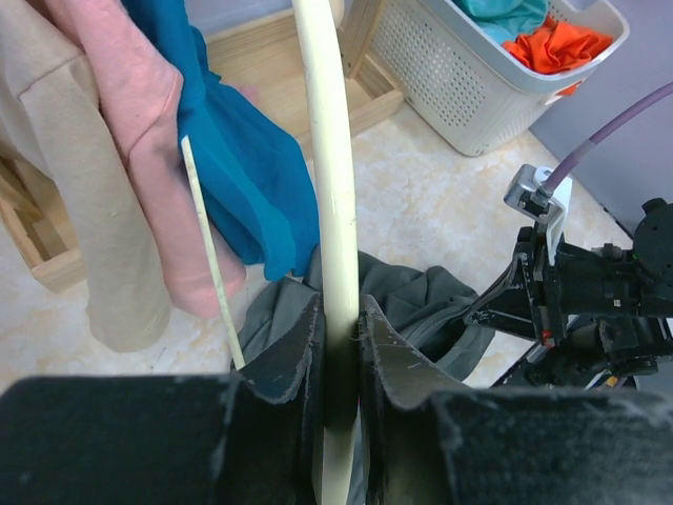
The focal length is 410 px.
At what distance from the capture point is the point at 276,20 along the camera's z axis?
667 mm

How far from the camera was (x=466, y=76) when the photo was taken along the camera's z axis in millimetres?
587

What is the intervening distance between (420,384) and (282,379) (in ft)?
0.084

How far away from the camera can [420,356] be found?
0.300 ft

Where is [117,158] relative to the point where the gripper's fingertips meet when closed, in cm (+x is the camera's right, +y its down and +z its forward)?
(-10.6, -6.4, 4.2)

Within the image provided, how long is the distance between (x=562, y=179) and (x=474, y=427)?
31.8 cm

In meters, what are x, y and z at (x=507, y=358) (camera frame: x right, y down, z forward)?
(0.233, 0.148, 0.575)

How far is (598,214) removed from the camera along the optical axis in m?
0.716

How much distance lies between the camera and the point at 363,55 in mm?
667

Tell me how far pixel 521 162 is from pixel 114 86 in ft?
2.290

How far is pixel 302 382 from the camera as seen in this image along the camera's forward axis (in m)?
0.075

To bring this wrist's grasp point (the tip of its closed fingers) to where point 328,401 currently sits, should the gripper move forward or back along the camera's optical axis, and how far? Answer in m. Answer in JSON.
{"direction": "back", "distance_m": 0.030}

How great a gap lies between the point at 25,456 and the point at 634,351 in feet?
1.883

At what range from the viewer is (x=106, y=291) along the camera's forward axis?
245mm

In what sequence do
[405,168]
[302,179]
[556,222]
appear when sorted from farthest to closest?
[405,168]
[302,179]
[556,222]

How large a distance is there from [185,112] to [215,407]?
0.641 ft

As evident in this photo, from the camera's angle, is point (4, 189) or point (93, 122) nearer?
point (93, 122)

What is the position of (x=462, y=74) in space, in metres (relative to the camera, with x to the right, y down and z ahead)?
(0.174, -0.259, 0.591)

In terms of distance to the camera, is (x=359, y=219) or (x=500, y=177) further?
(x=500, y=177)

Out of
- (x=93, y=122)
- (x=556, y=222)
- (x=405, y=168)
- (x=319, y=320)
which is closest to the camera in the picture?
(x=319, y=320)

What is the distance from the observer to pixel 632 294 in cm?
32.4

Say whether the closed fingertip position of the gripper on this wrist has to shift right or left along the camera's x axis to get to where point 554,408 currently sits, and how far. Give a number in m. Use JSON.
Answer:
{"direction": "right", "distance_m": 0.016}

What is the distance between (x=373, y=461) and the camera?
7.8 cm

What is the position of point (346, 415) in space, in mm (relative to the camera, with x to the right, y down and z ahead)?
(1, 48, 121)

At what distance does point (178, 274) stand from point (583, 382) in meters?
0.562

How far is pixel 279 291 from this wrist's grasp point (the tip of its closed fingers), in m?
0.369

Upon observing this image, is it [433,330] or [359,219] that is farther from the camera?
[359,219]
